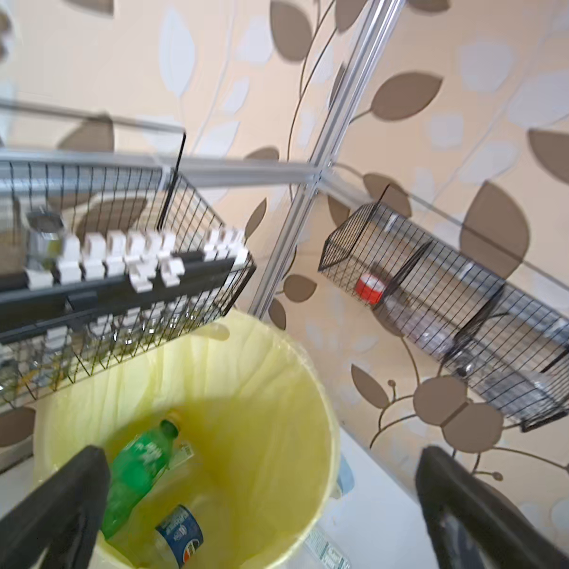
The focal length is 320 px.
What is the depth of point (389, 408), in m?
0.706
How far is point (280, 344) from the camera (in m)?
0.397
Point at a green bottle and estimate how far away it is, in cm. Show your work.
Location: (140, 468)
Edges: (113, 459), (151, 489)
Apparent size = √((151 - 113)² + (489 - 459)²) = 48 px
Physical size ≈ 6.3 cm
Distance from the camera = focal length · physical size / apparent size = 320 · 6.3 / 48 = 42.0 cm
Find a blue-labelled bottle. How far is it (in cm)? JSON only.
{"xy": [178, 534], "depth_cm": 41.8}
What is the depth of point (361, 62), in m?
0.557
